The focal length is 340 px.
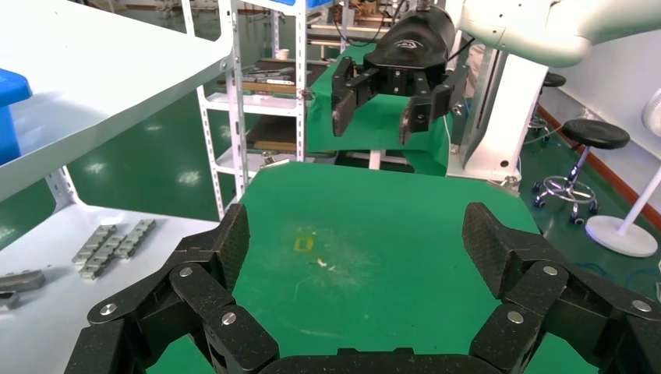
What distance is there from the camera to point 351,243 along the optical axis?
0.59m

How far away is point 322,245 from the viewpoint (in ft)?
1.91

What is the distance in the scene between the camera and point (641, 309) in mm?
89

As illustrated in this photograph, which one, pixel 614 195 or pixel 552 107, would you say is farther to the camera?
pixel 552 107

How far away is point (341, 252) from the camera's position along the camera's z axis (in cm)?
57.0

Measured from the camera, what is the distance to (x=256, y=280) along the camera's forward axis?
51.2cm

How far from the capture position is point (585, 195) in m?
2.11

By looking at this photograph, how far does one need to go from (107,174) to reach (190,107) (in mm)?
1204

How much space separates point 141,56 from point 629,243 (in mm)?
2386

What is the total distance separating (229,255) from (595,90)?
3328 millimetres

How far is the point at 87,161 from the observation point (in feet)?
7.54

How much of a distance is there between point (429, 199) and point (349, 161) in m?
1.47

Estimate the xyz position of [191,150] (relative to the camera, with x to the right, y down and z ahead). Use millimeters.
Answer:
(-1033, -299, 2499)

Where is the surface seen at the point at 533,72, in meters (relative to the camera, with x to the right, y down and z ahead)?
(0.965, -0.566, 1.605)

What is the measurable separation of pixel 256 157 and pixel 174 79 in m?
1.26

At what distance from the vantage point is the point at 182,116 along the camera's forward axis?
9.848ft

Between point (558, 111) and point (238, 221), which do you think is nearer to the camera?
point (238, 221)

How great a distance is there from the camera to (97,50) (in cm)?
48.6

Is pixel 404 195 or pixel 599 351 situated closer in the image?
pixel 599 351

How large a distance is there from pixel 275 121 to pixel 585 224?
191.7 cm

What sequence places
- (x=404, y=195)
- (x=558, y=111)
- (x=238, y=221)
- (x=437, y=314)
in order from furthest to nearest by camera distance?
(x=558, y=111)
(x=404, y=195)
(x=437, y=314)
(x=238, y=221)

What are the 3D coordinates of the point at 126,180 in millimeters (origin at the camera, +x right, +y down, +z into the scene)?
(-1300, -69, 2141)

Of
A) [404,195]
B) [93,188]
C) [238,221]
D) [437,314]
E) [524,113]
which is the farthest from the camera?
[93,188]
